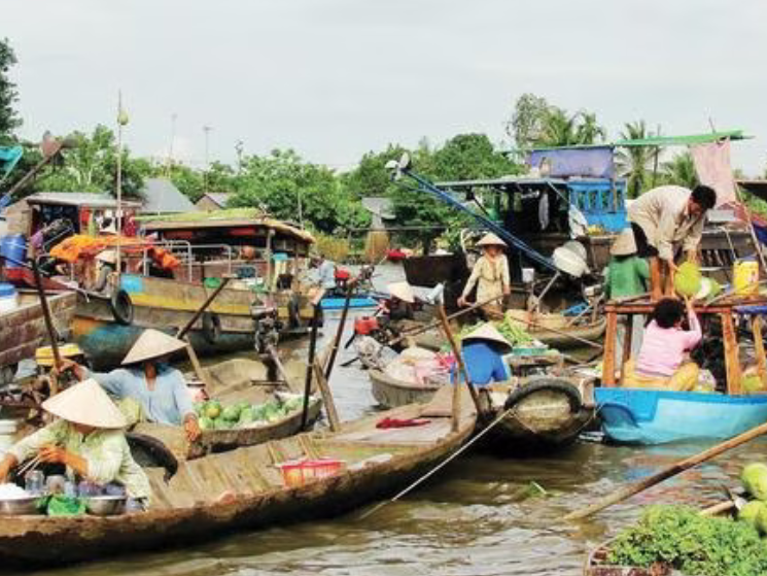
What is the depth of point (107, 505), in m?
6.422
